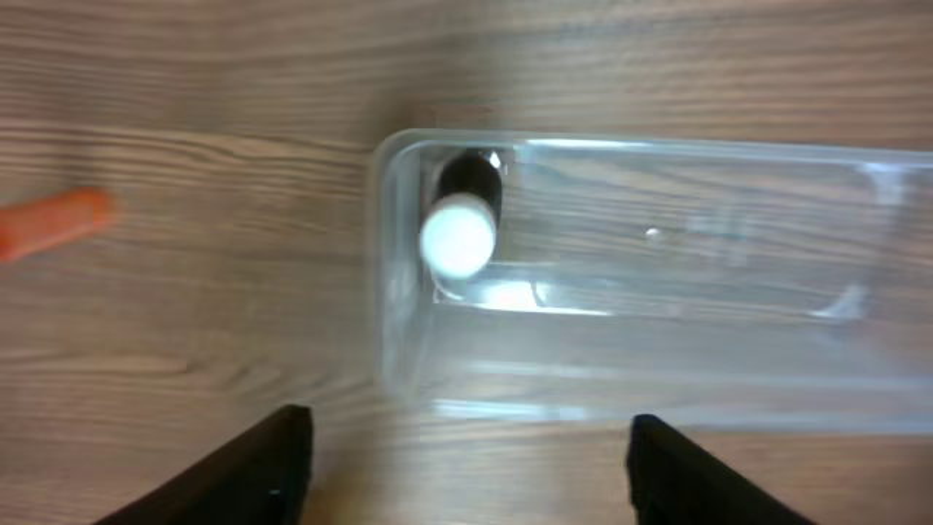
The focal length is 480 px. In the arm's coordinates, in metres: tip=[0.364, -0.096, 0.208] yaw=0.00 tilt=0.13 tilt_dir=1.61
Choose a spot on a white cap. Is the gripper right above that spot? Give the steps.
White cap: pixel (458, 228)
Spot straight below the gripper: (467, 269)
Error right in the image ≈ -0.004 m
Error up in the image ≈ 0.018 m
Image right, in the arm's axes = (cos(yaw), sin(yaw)) = (cos(0.00), sin(0.00)) = (1.000, 0.000)
Image up, in the arm's axes = (-sin(yaw), cos(yaw)) = (0.000, 1.000)
Move = error right × image right + error up × image up = -0.004 × (1.000, 0.000) + 0.018 × (0.000, 1.000) = (-0.004, 0.018) m
Goal = tip + move = (0.364, -0.096) + (-0.004, 0.018) = (0.360, -0.078) m
Length of the move = √((-0.004)² + 0.018²) = 0.018 m
Lined up (within 0.02 m)? 0.018 < 0.02, so yes
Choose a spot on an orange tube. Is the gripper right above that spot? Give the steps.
Orange tube: pixel (44, 223)
Spot straight below the gripper: (467, 269)
Error right in the image ≈ -0.230 m
Error up in the image ≈ 0.001 m
Image right, in the arm's axes = (cos(yaw), sin(yaw)) = (cos(0.00), sin(0.00)) = (1.000, 0.000)
Image up, in the arm's axes = (-sin(yaw), cos(yaw)) = (0.000, 1.000)
Move = error right × image right + error up × image up = -0.230 × (1.000, 0.000) + 0.001 × (0.000, 1.000) = (-0.230, 0.001) m
Goal = tip + move = (0.364, -0.096) + (-0.230, 0.001) = (0.134, -0.095) m
Length of the move = √((-0.230)² + 0.001²) = 0.230 m
Lined up (within 0.02 m)? 0.230 ≥ 0.02, so no
